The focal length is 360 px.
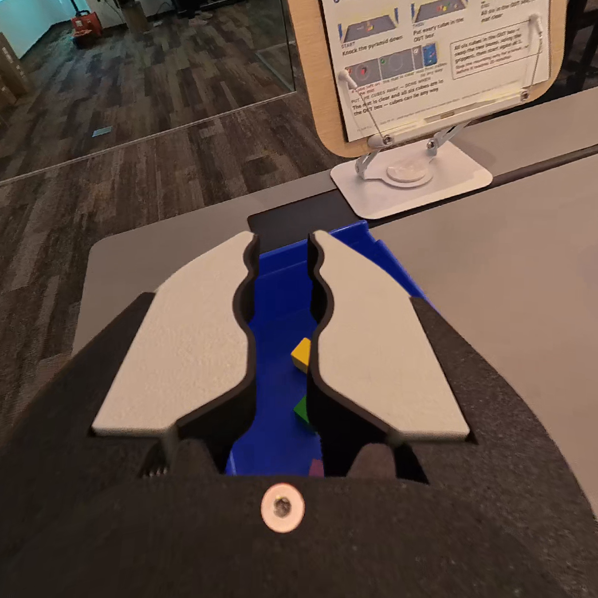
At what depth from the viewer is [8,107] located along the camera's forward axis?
365.4 cm

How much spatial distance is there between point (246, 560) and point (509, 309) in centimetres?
44.1

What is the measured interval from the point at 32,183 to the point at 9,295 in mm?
1174

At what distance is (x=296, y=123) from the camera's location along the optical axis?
7.570 ft

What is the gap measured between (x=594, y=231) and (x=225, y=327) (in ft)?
1.82

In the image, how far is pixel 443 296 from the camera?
1.435ft

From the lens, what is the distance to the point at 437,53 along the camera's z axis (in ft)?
1.30

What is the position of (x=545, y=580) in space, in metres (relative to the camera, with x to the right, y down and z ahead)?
(0.030, 0.033, 0.049)

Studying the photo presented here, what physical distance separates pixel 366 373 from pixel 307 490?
2.8cm

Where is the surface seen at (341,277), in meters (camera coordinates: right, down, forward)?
(0.012, -0.007, 0.103)

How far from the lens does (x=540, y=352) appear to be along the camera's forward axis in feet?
1.25

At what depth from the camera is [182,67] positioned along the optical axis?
353.9cm

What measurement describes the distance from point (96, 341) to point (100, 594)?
0.05 metres

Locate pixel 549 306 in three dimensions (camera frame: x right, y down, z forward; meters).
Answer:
(0.276, 0.004, 0.410)

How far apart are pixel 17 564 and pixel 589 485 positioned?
1.282 feet

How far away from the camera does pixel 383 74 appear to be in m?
0.39

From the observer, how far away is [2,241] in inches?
77.10

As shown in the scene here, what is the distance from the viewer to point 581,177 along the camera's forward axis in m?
0.53
